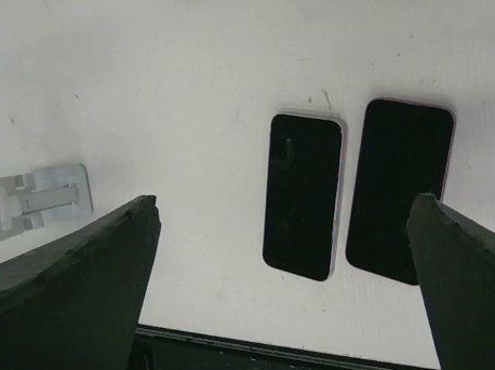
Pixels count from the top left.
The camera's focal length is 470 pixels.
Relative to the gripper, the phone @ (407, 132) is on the right.
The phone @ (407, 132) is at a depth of 36.7 cm.
